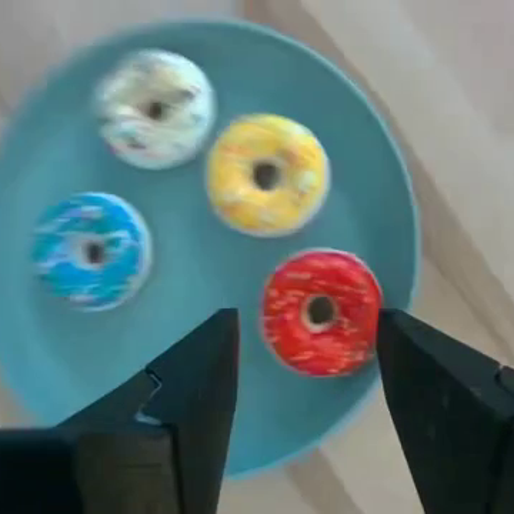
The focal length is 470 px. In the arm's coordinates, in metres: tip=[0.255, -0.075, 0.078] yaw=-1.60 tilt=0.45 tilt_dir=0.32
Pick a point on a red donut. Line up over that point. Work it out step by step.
Red donut: at (320, 313)
Where the gripper would land: (329, 312)
Offset right in the picture: about -0.003 m
Offset up in the picture: about -0.001 m
Picture right, in the arm's axes = (cos(yaw), sin(yaw)) = (cos(-1.60), sin(-1.60)) = (-0.029, -1.000)
Picture up, in the arm's axes = (-sin(yaw), cos(yaw)) = (1.000, -0.029)
Move = offset right * picture right + offset up * picture up = -0.003 * (-0.029, -1.000) + (-0.001) * (1.000, -0.029) = (-0.001, 0.003) m
New position = tip + move = (0.255, -0.075) + (-0.001, 0.003) = (0.254, -0.072) m
Distance to move = sqrt((-0.001)^2 + 0.003^2) = 0.003 m
Lined up to begin with (within 0.02 m)? 0.003 < 0.02, so yes
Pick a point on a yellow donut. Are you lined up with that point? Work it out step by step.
Yellow donut: at (264, 173)
Where the gripper would land: (329, 312)
Offset right in the picture: about -0.025 m
Offset up in the picture: about 0.054 m
Picture right, in the arm's axes = (cos(yaw), sin(yaw)) = (cos(-1.60), sin(-1.60)) = (-0.029, -1.000)
Picture up, in the arm's axes = (-sin(yaw), cos(yaw)) = (1.000, -0.029)
Move = offset right * picture right + offset up * picture up = -0.025 * (-0.029, -1.000) + 0.054 * (1.000, -0.029) = (0.055, 0.023) m
New position = tip + move = (0.255, -0.075) + (0.055, 0.023) = (0.310, -0.052) m
Distance to move = sqrt(0.055^2 + 0.023^2) = 0.060 m
Lined up (within 0.02 m)? 0.060 >= 0.02, so no
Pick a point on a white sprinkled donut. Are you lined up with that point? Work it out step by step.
White sprinkled donut: at (153, 107)
Where the gripper would land: (329, 312)
Offset right in the picture: about -0.070 m
Offset up in the picture: about 0.082 m
Picture right, in the arm's axes = (cos(yaw), sin(yaw)) = (cos(-1.60), sin(-1.60)) = (-0.029, -1.000)
Picture up, in the arm's axes = (-sin(yaw), cos(yaw)) = (1.000, -0.029)
Move = offset right * picture right + offset up * picture up = -0.070 * (-0.029, -1.000) + 0.082 * (1.000, -0.029) = (0.084, 0.068) m
New position = tip + move = (0.255, -0.075) + (0.084, 0.068) = (0.339, -0.007) m
Distance to move = sqrt(0.084^2 + 0.068^2) = 0.108 m
Lined up (within 0.02 m)? 0.108 >= 0.02, so no
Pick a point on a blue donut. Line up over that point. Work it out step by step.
Blue donut: at (90, 252)
Where the gripper would land: (329, 312)
Offset right in the picture: about -0.098 m
Offset up in the picture: about 0.023 m
Picture right, in the arm's axes = (cos(yaw), sin(yaw)) = (cos(-1.60), sin(-1.60)) = (-0.029, -1.000)
Picture up, in the arm's axes = (-sin(yaw), cos(yaw)) = (1.000, -0.029)
Move = offset right * picture right + offset up * picture up = -0.098 * (-0.029, -1.000) + 0.023 * (1.000, -0.029) = (0.026, 0.097) m
New position = tip + move = (0.255, -0.075) + (0.026, 0.097) = (0.281, 0.022) m
Distance to move = sqrt(0.026^2 + 0.097^2) = 0.100 m
Lined up to begin with (within 0.02 m)? 0.100 >= 0.02, so no
